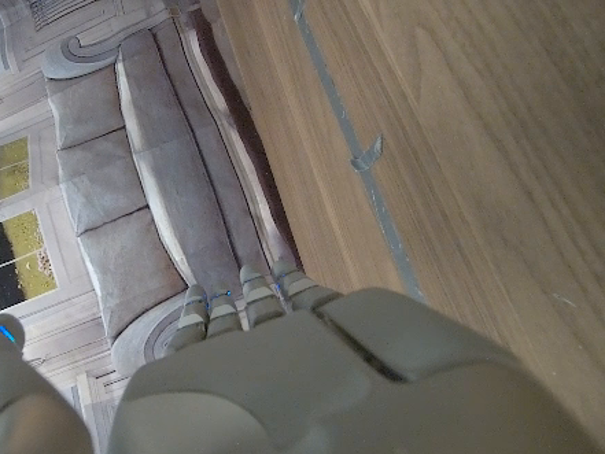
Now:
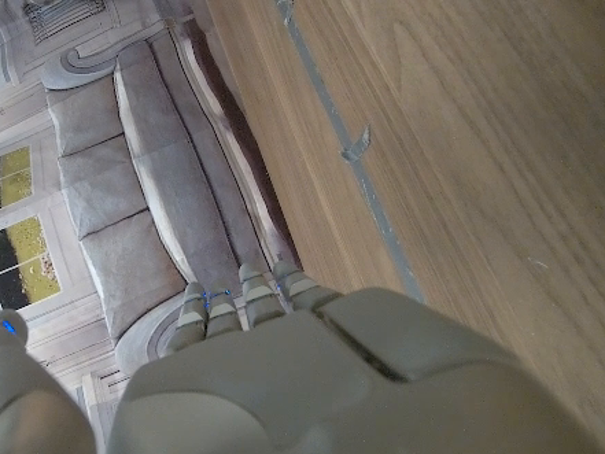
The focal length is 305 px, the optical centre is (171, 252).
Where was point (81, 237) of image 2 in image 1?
[79, 234]
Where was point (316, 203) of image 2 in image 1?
[321, 209]
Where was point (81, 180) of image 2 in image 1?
[80, 174]
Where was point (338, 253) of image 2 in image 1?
[342, 261]
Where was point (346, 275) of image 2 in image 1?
[349, 284]
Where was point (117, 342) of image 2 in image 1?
[113, 341]
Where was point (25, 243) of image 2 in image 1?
[21, 238]
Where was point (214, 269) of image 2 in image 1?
[214, 271]
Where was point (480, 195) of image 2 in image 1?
[503, 220]
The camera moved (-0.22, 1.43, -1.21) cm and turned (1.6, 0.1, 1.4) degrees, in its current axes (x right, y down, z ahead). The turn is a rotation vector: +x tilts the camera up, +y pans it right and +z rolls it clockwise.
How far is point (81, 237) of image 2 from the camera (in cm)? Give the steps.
Match in image 1: (79, 234)
Lens distortion: small
Corrected for the turn = (79, 234) rotated by (-1.6, -0.1, -1.4) degrees = (78, 245)
Shift in y = 245 - 237 = 8 px, too small to triangulate
Estimated depth ~ 59.1 cm
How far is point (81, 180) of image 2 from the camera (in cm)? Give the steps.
Match in image 1: (80, 174)
Lens distortion: small, but non-square pixels can throw off triangulation
Estimated depth ~ 61.0 cm
